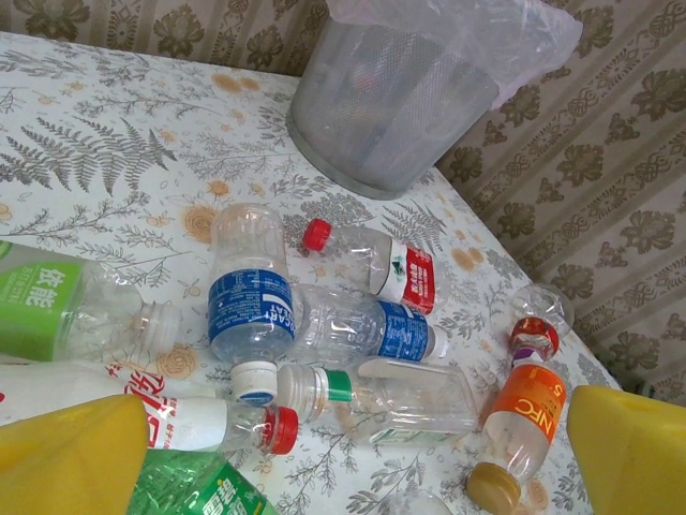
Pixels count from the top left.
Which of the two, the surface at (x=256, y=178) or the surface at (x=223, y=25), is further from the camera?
The surface at (x=223, y=25), I'd say.
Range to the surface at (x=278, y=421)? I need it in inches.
The surface at (x=278, y=421) sits about 10.4 inches away.
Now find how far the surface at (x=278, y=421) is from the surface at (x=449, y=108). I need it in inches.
Just about 15.1 inches.
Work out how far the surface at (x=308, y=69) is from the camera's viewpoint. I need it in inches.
Around 21.0 inches.
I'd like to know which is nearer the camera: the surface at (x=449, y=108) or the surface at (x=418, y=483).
The closer one is the surface at (x=418, y=483).
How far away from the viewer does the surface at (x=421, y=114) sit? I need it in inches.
Maybe 18.8 inches.
